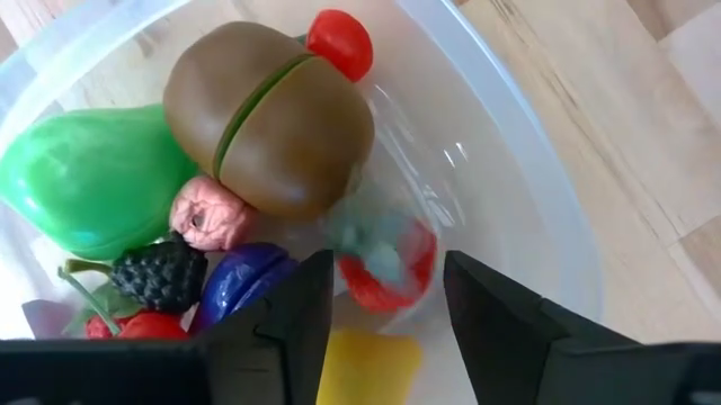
Which side would I find the brown kiwi seen at column 270, row 118 on relative to my fingers, left or right?
A) right
B) left
Answer: B
From fingertips to the green pear seen at column 83, row 179, what's the distance?
A) 93 mm
B) 58 mm
C) 149 mm
D) 36 mm
Answer: A
